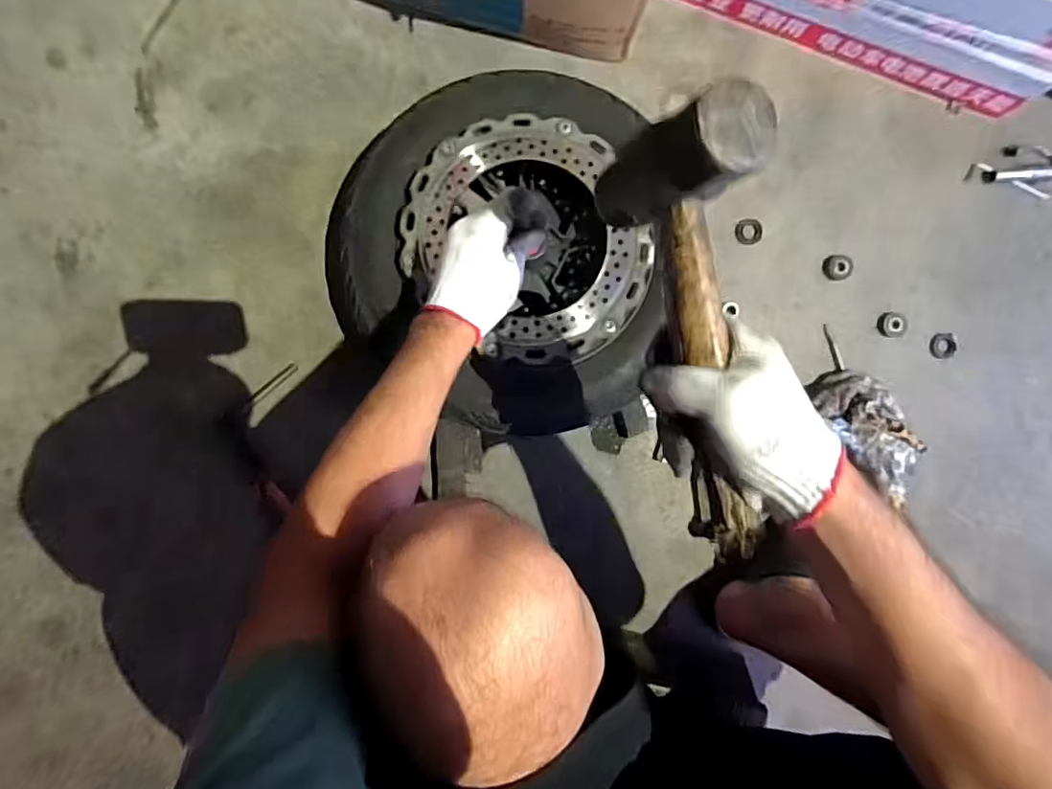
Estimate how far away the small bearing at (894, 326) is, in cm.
69.1
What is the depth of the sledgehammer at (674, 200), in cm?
33.3
